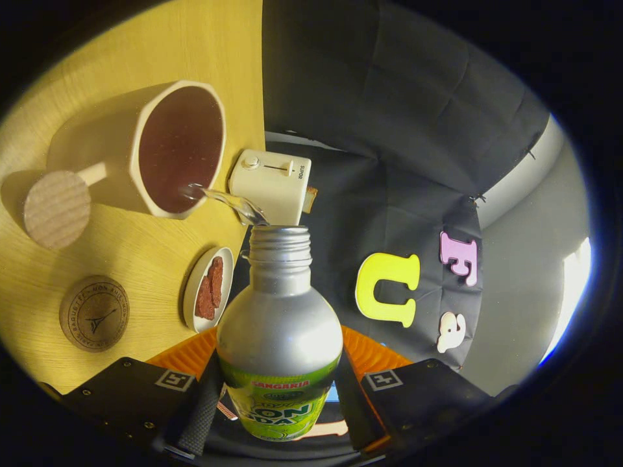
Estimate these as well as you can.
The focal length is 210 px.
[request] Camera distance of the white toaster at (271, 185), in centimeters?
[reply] 37.9 cm
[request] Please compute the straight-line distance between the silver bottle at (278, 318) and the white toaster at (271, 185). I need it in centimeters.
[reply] 33.3 cm
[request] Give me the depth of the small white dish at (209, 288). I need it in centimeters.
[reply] 30.4 cm
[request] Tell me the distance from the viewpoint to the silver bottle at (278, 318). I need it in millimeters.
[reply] 85 mm
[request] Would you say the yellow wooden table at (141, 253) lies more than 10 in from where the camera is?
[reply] no
